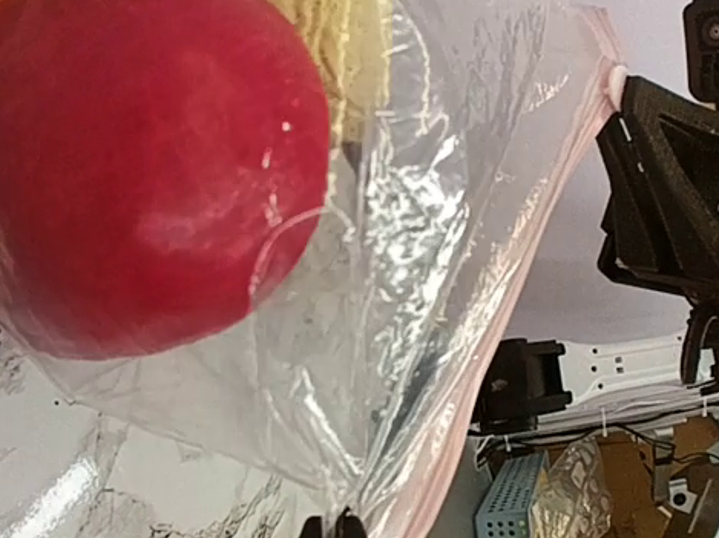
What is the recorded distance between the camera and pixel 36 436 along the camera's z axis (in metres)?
0.157

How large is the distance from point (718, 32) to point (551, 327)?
54.9 cm

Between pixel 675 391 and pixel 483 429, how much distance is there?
0.724 ft

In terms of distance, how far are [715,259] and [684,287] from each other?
0.026m

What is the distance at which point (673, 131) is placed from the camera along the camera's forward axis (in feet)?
0.517

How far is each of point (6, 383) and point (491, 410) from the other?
0.393 metres

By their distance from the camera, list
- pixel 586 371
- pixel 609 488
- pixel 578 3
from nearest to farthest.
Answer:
pixel 586 371
pixel 578 3
pixel 609 488

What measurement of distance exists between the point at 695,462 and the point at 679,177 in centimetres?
81.0

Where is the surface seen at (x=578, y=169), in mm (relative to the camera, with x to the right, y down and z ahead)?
(264, -119, 579)

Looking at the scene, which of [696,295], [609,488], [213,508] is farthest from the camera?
[609,488]

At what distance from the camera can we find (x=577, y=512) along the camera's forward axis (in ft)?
2.310

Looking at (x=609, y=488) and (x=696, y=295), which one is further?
(x=609, y=488)

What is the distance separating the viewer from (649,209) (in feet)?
0.567

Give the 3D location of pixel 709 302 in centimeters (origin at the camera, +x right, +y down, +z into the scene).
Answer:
(15.2, 1.4, 19.0)

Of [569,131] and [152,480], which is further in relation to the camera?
[152,480]

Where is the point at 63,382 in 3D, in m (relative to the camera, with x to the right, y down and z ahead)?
(-0.109, 0.042, 0.167)

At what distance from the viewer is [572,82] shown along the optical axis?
5.25 inches

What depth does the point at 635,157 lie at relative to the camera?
0.528 ft

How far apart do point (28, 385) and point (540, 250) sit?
60.2 cm

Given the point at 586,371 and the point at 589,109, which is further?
the point at 586,371

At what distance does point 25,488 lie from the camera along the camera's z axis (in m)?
0.146

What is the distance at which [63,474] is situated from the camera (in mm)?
164

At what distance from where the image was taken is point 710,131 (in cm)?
15.5
